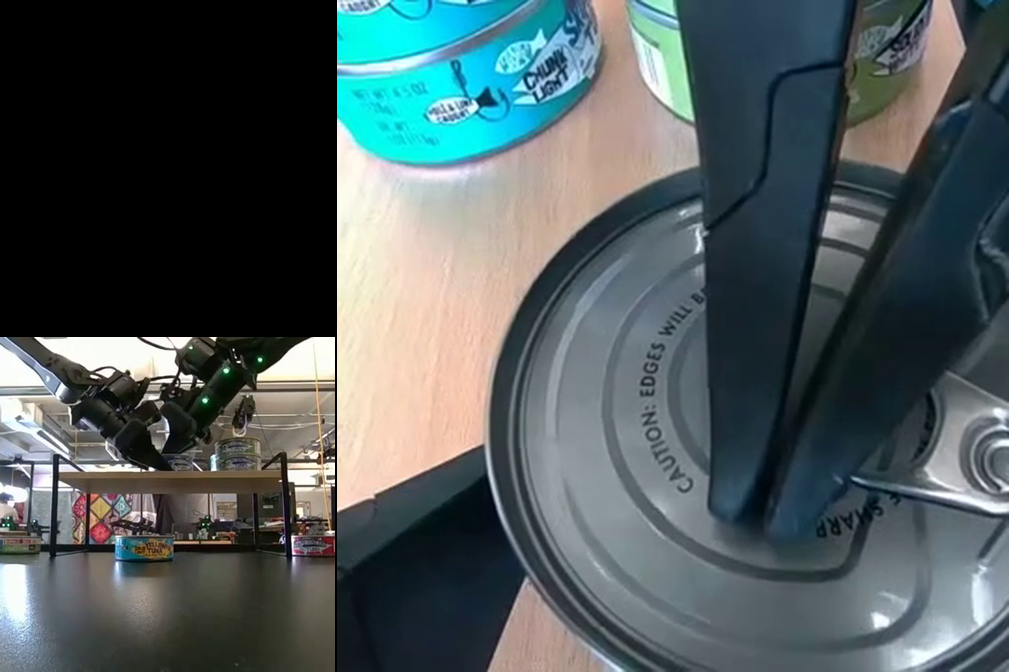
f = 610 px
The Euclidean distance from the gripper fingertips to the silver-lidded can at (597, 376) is 36 mm.
